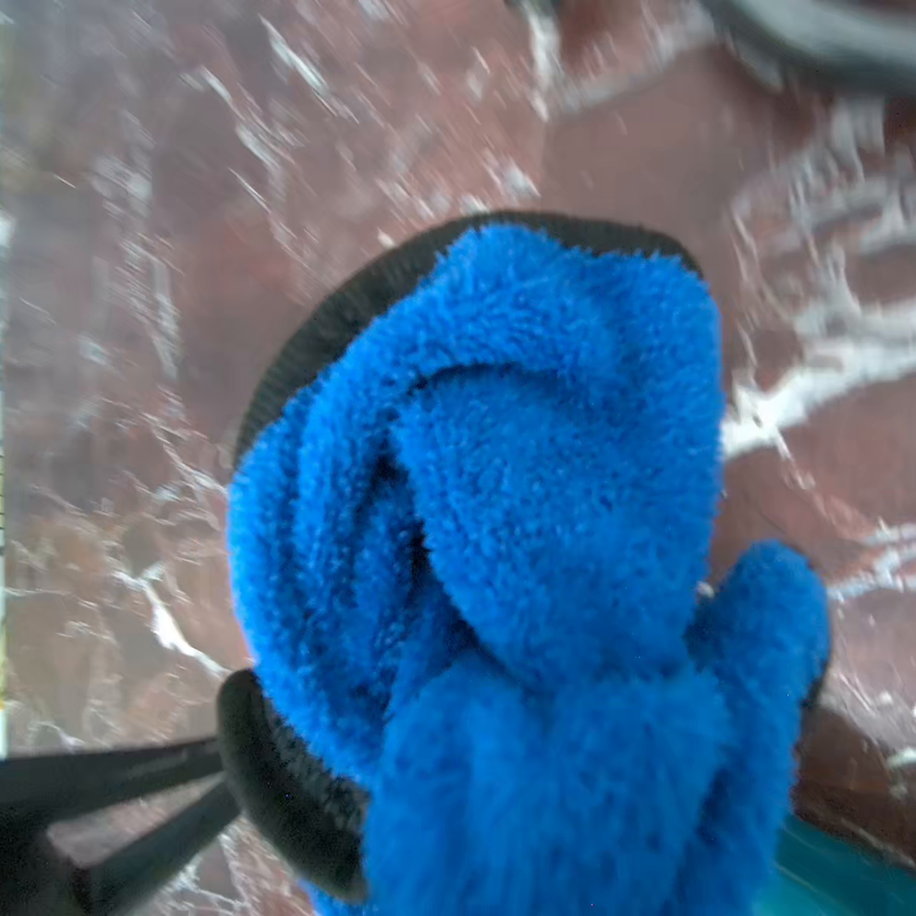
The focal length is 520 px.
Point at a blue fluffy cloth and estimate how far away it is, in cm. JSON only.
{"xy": [437, 539], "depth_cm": 6.7}
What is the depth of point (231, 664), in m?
0.306
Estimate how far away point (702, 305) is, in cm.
7.7
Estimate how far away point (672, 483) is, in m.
0.067
